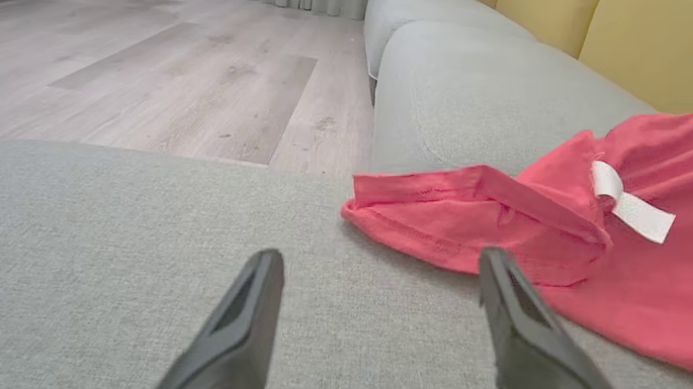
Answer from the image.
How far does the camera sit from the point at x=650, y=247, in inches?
Roughly 11.4 in

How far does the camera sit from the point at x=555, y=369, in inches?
Roughly 2.8 in

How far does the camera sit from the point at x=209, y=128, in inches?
Roughly 57.2 in

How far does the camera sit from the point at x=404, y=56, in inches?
Roughly 46.2 in

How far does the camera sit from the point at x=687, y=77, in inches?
Roughly 39.7 in

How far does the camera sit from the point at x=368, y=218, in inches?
Roughly 12.8 in

